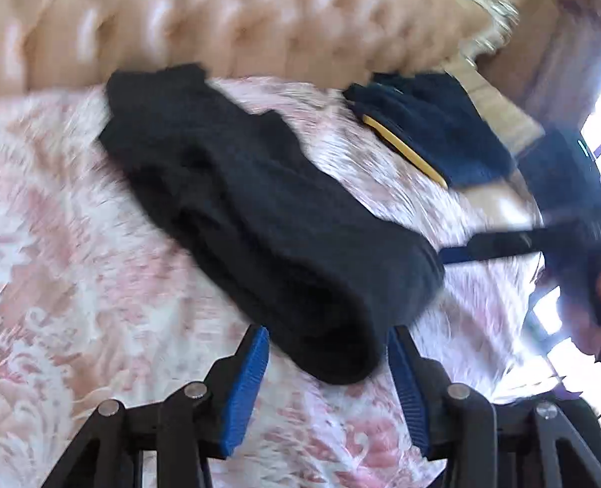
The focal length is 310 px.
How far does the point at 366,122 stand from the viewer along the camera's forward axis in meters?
0.517

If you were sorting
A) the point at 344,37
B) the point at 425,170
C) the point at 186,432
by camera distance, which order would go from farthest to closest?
the point at 344,37 → the point at 425,170 → the point at 186,432

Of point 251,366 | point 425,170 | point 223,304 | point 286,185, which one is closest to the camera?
point 251,366

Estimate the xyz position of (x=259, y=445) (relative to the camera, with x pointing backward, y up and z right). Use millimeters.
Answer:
(-138, -107, -25)

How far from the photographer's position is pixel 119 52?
0.359m

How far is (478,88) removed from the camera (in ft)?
2.520

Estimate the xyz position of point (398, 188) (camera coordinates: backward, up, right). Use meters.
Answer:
(-0.372, 0.071, 0.122)

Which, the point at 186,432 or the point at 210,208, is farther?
the point at 210,208

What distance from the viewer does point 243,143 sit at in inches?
10.91

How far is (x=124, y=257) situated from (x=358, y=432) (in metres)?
0.188

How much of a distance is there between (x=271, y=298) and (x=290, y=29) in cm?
61.8

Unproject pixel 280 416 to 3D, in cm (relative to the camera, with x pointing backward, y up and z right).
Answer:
(-15.0, -9.4, -1.3)

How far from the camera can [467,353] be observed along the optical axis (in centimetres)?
23.7

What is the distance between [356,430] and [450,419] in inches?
4.83

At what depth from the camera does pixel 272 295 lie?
18.5 cm

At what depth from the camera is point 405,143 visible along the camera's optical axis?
0.485 meters

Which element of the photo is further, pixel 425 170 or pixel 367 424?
pixel 425 170

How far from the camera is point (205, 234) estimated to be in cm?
20.1

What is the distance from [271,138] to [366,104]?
0.361 m

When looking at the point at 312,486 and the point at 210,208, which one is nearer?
the point at 312,486

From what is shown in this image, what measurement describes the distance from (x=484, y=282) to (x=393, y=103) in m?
0.407

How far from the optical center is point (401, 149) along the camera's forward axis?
0.483 metres

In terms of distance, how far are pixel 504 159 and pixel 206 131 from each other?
2.095 ft
